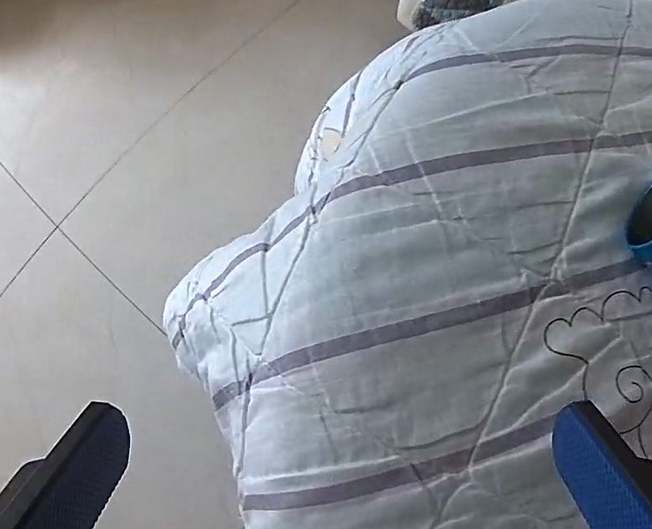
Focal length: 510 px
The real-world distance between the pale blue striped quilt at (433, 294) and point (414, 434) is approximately 6 cm.
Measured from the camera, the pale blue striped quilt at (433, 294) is 21 cm away.
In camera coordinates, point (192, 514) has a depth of 82 cm.
